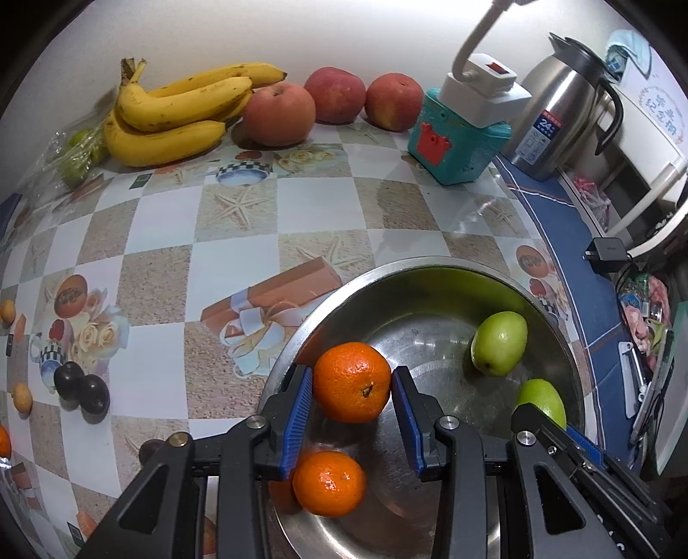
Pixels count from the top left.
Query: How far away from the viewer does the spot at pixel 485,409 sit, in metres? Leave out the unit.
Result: 0.160
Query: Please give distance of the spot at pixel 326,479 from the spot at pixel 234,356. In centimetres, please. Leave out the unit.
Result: 8.8
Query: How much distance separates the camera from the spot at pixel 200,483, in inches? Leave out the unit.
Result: 2.4
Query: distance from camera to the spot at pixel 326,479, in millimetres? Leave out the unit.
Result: 103
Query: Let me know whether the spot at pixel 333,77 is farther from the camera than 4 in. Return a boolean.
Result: true
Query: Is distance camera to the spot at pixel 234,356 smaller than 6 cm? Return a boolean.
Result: false
